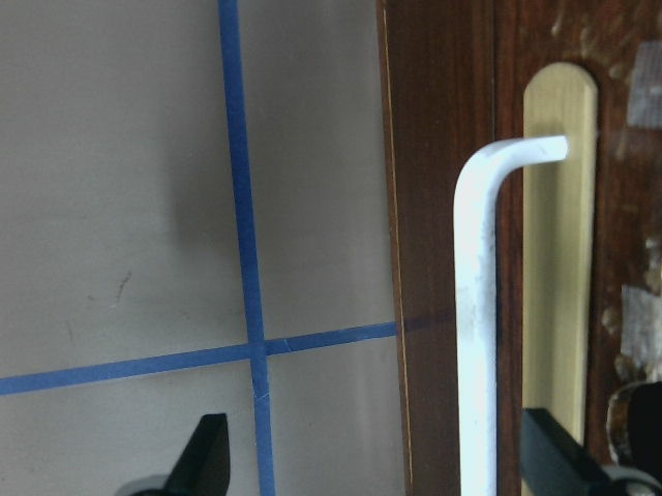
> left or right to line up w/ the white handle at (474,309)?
right
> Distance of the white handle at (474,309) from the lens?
5.7 inches
